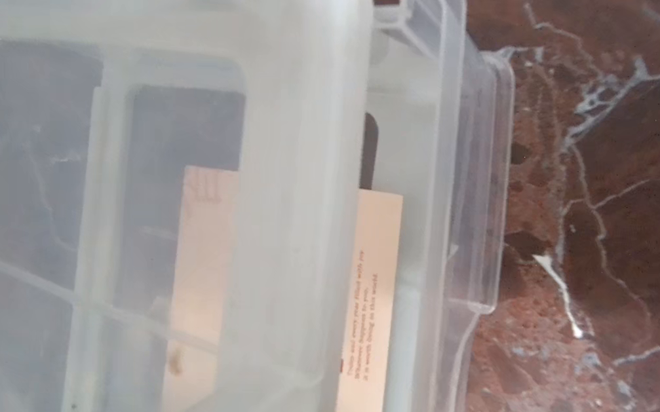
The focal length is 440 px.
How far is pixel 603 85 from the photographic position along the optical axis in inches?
4.79

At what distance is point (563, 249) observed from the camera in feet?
0.422

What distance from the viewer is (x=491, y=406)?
14.2 centimetres

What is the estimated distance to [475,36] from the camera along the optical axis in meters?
0.143

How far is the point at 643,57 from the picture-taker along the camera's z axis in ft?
0.380

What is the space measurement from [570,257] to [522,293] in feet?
0.062

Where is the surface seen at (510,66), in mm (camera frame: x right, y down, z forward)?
(60, -43, 137)

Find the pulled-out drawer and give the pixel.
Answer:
(457, 147)

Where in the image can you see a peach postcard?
[378, 281]

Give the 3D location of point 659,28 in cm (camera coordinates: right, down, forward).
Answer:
(9.7, -4.9, 11.3)

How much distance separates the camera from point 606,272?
12.2cm

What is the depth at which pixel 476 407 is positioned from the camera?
0.473 ft

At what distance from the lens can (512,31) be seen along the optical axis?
0.136 metres
